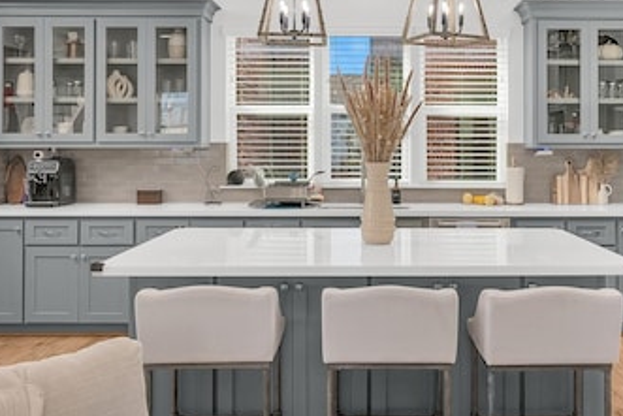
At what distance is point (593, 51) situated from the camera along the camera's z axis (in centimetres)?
581

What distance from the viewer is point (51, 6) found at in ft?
19.7

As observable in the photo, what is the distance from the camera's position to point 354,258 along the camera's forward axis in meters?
3.21

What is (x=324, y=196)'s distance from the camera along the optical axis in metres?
6.41

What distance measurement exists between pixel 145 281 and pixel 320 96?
10.3ft

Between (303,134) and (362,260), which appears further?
(303,134)

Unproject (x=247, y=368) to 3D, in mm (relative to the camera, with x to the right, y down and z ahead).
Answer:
(-245, 626, 3030)

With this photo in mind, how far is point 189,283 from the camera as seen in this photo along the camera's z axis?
11.4 ft

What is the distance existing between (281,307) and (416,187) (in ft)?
10.4

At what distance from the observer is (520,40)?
6174 millimetres

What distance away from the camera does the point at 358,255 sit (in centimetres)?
331

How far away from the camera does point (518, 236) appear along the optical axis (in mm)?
3930

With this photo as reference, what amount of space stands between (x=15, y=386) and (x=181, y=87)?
176 inches

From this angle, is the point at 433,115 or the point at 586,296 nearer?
the point at 586,296

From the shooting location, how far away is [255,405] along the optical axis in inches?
138

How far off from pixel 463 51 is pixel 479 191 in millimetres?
1223

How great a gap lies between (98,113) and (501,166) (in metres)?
3.39

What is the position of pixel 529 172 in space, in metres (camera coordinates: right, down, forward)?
(1.90, -0.31, 6.29)

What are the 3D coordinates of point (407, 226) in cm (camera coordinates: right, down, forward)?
(75, 14, 572)

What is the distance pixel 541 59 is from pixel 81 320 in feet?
13.6

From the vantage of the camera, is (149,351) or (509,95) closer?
(149,351)
